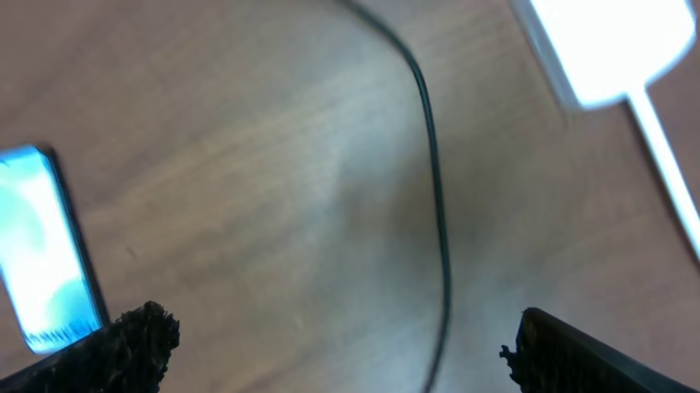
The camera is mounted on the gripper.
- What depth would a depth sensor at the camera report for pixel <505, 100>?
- Approximately 21.4 centimeters.
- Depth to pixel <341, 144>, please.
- Approximately 23.3 centimeters.
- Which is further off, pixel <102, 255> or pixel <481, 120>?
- My answer is pixel <102, 255>.
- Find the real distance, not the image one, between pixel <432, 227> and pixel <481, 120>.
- Around 7.4 centimeters, point to point.
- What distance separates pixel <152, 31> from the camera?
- The camera is 23.9 centimeters from pixel <152, 31>.
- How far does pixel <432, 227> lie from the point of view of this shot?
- Approximately 23.2 centimeters.
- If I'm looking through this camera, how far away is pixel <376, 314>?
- I'd estimate 24.7 centimeters.
